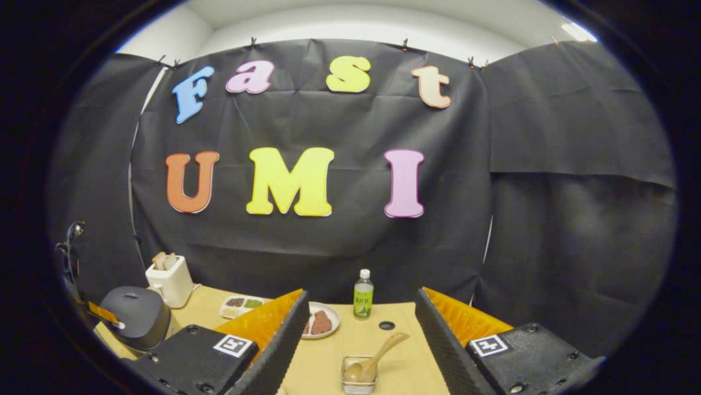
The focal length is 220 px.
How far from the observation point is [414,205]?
0.848 m

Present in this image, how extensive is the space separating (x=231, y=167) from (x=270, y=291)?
63.1 cm

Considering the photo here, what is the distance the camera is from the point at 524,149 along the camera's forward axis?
666 millimetres

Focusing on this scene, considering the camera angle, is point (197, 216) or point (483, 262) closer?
point (197, 216)

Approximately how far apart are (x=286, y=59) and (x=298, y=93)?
27.0 centimetres

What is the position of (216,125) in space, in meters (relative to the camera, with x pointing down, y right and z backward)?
(-0.371, -0.593, -0.754)

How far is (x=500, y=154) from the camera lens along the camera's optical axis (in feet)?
2.664

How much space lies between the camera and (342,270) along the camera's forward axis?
0.831 m

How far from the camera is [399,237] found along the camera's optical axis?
849 mm

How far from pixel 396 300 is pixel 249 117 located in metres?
1.134

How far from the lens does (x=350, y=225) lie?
839 mm

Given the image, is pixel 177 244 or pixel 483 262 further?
pixel 483 262

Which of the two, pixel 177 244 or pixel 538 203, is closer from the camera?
pixel 538 203

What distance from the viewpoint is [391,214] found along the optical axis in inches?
33.26

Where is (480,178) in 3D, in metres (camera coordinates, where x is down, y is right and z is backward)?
(-0.115, 0.612, -0.866)

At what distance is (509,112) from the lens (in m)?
0.737

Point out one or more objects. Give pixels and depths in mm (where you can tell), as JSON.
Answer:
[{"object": "wire chopstick holder", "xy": [359, 375]}, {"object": "rice cooker", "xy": [138, 316]}, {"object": "wooden spoon", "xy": [387, 348], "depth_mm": 313}]

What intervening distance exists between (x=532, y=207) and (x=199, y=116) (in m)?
1.494
